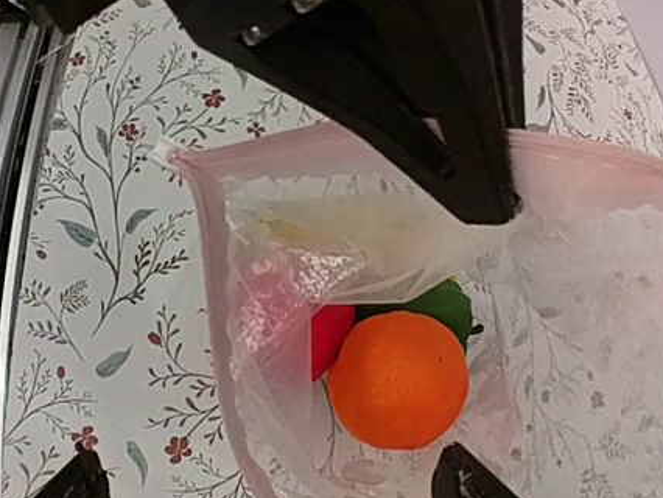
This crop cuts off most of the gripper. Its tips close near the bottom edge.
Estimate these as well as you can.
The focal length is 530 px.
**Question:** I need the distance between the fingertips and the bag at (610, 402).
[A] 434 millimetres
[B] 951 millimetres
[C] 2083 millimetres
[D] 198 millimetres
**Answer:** [A]

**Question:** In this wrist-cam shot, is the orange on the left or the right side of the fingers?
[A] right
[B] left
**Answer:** [A]

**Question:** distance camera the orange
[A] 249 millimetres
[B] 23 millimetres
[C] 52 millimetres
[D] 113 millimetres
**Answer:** [A]

